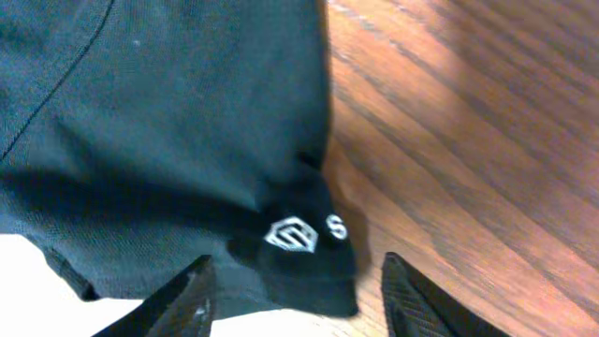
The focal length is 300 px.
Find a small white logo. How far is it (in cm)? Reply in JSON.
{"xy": [292, 235], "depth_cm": 11.6}
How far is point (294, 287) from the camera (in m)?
0.115
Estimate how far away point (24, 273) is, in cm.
14.1
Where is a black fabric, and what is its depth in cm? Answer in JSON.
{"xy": [165, 93], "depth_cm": 12.2}
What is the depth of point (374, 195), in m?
0.125
